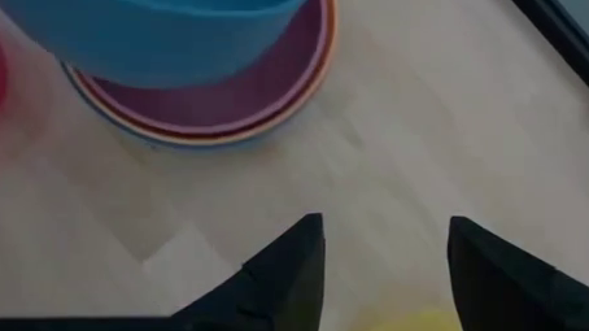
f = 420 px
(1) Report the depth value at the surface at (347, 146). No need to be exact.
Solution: 33 cm
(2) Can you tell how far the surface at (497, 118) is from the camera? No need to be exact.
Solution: 35 cm
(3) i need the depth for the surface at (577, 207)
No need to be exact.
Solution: 34 cm
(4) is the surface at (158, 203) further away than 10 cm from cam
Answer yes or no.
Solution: yes
